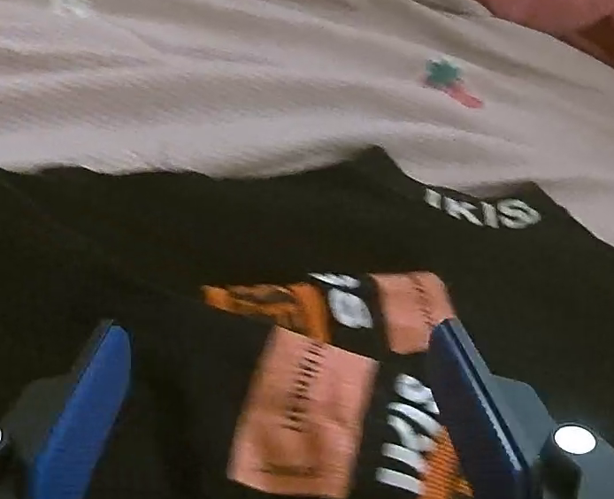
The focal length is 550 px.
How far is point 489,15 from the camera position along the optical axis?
0.505m

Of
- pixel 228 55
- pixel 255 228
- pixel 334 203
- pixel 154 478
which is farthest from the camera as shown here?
pixel 228 55

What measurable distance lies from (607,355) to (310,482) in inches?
8.41

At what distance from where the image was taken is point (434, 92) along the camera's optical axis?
415 millimetres

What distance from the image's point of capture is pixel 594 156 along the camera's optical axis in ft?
1.483

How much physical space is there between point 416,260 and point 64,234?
174 millimetres

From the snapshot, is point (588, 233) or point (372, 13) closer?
point (588, 233)

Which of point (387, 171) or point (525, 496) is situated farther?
point (387, 171)

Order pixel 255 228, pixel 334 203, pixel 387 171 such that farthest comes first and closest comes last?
pixel 387 171 > pixel 334 203 > pixel 255 228

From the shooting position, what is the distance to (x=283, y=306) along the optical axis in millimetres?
232

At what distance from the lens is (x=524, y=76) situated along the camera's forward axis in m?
0.507

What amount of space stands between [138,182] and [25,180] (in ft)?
0.189

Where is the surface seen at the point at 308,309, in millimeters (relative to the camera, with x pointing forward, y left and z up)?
(234, -1, -26)

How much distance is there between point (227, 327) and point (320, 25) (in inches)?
11.91

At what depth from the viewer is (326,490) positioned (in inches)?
6.58

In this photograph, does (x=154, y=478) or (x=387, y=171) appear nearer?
(x=154, y=478)

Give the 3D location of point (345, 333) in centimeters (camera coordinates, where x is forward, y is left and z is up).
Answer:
(23.4, -1.7, -3.6)

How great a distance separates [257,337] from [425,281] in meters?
0.107

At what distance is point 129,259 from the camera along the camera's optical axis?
8.61 inches

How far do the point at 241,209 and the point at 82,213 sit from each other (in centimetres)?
8.0

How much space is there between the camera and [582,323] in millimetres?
298

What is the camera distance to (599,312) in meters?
0.310

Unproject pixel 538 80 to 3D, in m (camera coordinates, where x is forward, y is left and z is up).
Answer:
(0.511, -0.242, 0.170)
